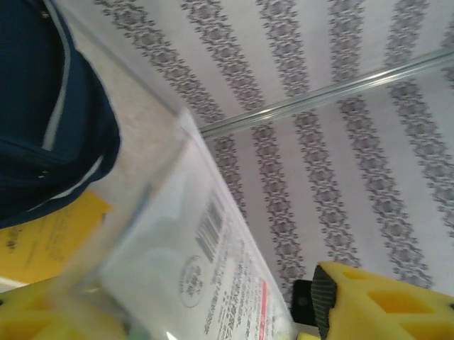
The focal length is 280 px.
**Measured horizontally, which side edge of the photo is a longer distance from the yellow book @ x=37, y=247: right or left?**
right

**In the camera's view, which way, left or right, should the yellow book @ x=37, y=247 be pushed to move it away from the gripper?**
left

